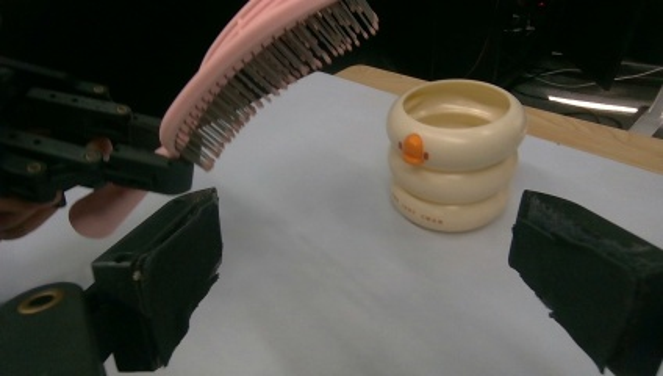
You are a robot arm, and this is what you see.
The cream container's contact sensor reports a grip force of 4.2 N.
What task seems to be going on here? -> A gripper is holding a hairbrush near a cream container, perhaps to put the brush into it.
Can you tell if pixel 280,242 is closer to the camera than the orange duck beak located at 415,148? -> No
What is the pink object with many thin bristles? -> A hairbrush
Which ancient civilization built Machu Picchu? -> The Inca
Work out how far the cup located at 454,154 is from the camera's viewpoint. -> 230 millimeters
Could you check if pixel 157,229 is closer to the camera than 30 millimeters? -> No
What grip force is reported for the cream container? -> The reported grip force is 4.2 N.
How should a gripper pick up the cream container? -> Grip it gently around its rounded sides and keep it upright.
